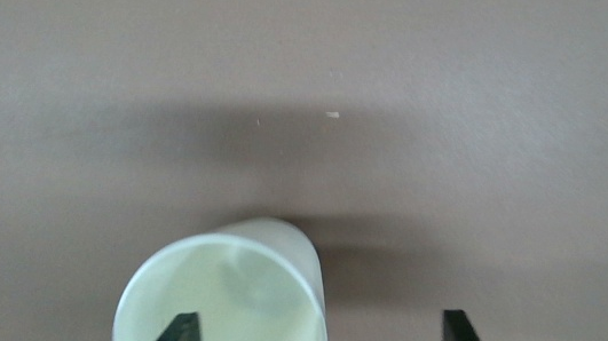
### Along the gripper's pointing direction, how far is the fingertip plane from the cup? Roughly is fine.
3 in

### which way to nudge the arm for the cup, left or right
left

